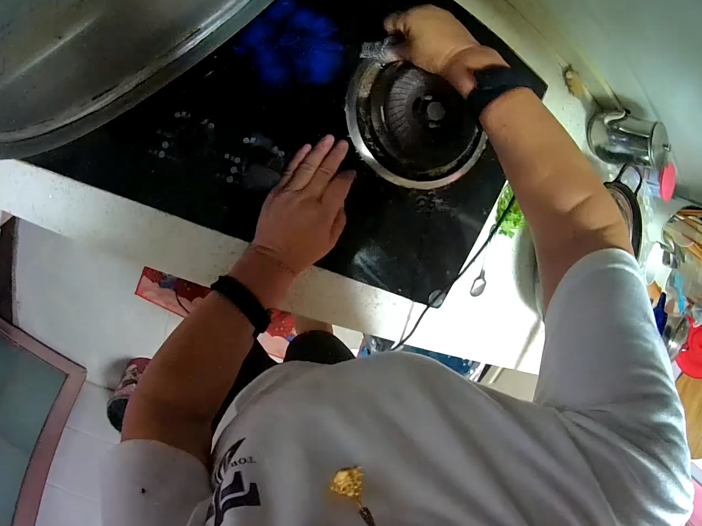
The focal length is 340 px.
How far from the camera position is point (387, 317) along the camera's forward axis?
1.681ft

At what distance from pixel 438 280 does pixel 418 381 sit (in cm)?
28.7

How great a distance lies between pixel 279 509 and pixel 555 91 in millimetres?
661

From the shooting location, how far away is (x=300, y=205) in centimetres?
35.4

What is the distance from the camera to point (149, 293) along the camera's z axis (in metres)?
1.103

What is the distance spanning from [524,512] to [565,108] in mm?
617

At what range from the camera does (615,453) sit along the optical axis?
0.375 ft

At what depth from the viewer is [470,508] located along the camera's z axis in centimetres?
13.3

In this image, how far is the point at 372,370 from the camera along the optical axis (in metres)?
0.264

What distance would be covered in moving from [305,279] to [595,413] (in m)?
0.377

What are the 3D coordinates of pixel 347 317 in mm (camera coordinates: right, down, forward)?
(-5, 80, 490)

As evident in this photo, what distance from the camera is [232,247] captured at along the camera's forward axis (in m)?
0.397

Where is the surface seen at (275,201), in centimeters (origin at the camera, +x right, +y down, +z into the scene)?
(-8.2, -6.7, 36.1)

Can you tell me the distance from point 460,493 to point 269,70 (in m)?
0.425

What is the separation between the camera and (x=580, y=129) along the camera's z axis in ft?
1.632

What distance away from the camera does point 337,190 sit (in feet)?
1.237

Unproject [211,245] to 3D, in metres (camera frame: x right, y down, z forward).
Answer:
(-0.172, -0.023, 0.391)
